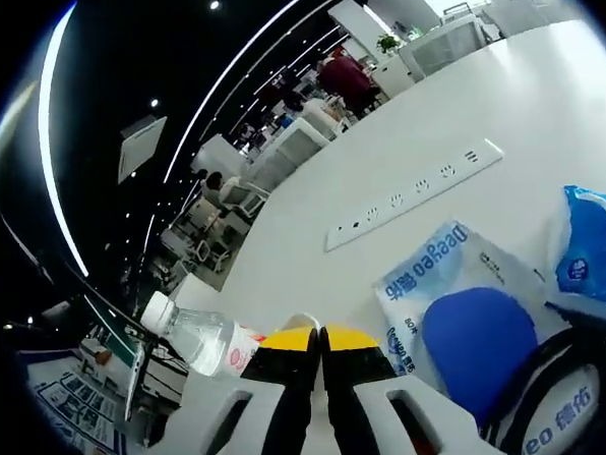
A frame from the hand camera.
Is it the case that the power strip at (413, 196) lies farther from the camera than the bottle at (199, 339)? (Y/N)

Y

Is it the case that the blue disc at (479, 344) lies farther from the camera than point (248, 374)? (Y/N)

Y

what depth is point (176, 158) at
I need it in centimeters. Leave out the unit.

469.7

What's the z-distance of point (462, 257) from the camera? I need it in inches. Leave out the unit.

6.3

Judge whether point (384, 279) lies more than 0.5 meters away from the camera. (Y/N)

N

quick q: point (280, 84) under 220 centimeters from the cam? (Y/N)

N

